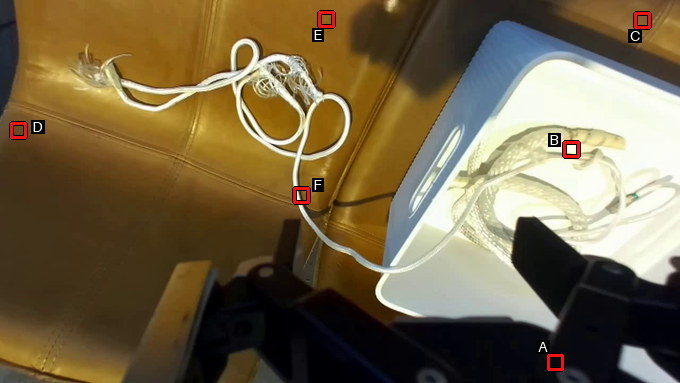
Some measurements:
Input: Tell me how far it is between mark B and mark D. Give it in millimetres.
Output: about 661 millimeters
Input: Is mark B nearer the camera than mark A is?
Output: no
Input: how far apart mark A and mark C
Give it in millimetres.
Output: about 461 millimeters
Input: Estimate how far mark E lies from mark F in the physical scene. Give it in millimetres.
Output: about 215 millimeters
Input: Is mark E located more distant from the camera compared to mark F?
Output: no
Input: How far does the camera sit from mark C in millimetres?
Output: about 392 millimeters
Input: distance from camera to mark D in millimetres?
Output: about 469 millimeters
